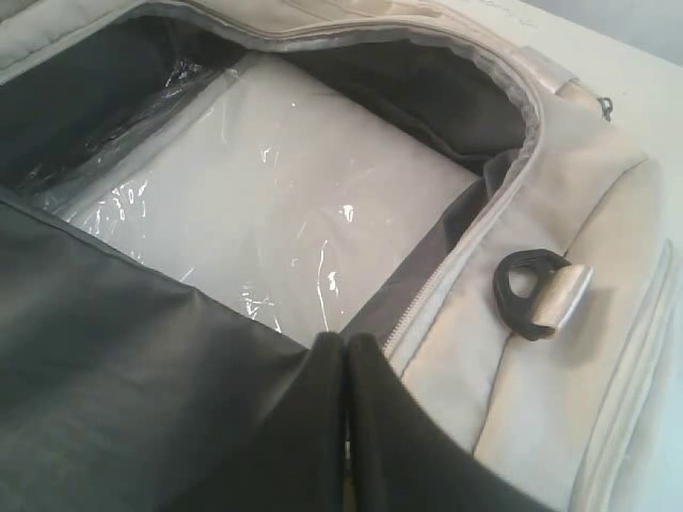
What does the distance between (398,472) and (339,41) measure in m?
0.336

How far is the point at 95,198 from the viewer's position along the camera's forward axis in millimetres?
363

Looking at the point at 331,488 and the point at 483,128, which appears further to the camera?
the point at 483,128

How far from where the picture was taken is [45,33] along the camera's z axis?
0.312 meters

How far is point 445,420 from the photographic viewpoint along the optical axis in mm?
181

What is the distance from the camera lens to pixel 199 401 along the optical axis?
0.262 m

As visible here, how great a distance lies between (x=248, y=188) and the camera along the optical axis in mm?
375

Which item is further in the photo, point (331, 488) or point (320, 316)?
point (320, 316)

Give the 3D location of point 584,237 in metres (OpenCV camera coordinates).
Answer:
(0.113, 0.001, 0.246)

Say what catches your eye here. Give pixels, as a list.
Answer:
- black strap ring (502, 286)

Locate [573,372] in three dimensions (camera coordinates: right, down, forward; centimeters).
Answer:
(9.0, 5.4, 20.5)

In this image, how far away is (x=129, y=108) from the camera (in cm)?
39.4

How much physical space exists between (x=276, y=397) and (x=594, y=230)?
0.172 m

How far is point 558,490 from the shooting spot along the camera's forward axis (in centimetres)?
17.4

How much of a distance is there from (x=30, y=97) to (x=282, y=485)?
1.149 feet

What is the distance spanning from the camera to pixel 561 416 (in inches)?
7.47

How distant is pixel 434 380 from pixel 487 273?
0.192ft

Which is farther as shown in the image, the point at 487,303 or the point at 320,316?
the point at 320,316
